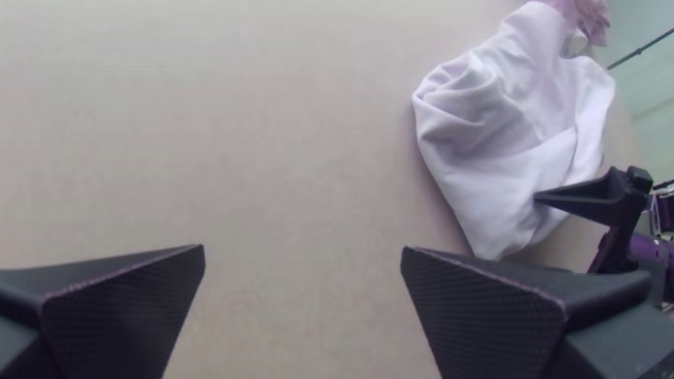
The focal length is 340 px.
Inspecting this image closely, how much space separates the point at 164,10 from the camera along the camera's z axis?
20.6cm

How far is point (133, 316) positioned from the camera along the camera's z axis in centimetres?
6.3

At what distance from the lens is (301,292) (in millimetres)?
207

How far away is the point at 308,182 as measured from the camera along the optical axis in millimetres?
225

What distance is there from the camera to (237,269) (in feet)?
0.64

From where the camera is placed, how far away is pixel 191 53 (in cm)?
20.9

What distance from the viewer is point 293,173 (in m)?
0.22

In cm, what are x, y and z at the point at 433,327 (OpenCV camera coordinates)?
(2.9, 4.0, 9.0)

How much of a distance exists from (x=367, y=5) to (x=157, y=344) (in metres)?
0.31

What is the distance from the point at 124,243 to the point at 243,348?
3.82 inches

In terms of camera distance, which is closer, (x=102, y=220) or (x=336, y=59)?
(x=102, y=220)

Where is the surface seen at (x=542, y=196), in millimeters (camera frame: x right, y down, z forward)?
(172, 8, 243)

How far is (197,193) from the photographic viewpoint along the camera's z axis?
19.4cm

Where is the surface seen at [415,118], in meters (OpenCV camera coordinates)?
(0.063, -0.056, 0.257)

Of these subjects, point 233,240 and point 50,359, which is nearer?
point 50,359

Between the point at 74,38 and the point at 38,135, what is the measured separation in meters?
0.08

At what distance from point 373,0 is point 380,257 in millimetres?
237

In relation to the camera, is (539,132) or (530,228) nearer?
(530,228)

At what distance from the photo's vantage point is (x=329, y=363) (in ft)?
0.67

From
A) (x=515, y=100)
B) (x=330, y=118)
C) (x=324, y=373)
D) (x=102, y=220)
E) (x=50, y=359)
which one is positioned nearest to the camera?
(x=50, y=359)

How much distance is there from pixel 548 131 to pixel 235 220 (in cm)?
31.5

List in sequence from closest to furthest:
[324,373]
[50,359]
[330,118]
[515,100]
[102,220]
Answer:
[50,359]
[102,220]
[324,373]
[330,118]
[515,100]

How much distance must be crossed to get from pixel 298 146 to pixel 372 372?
0.17m
